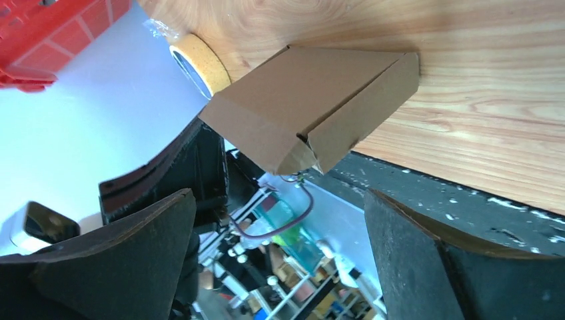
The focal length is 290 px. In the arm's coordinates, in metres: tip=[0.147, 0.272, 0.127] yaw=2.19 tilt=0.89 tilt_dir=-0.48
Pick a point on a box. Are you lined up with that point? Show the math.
Box: pixel (295, 113)
Spot straight below the gripper: (409, 67)
Offset right in the picture: about -0.022 m
Offset up in the picture: about 0.006 m, after correcting for the viewing angle (in raw pixels, the point is below the landing spot)
Picture right, in the arm's axes = (cos(yaw), sin(yaw)) = (cos(2.19), sin(2.19)) = (-0.580, 0.814)
Picture up, in the arm's axes = (-sin(yaw), cos(yaw)) = (-0.814, -0.580)
Move = offset right * picture right + offset up * picture up = -0.022 * (-0.580, 0.814) + 0.006 * (-0.814, -0.580) = (0.008, -0.021) m
New position = tip + move = (0.147, 0.272) + (0.008, -0.021) = (0.155, 0.251) m
Distance to move = sqrt(0.008^2 + (-0.021)^2) = 0.022 m
Lined up (within 0.02 m)? 0.022 >= 0.02, so no
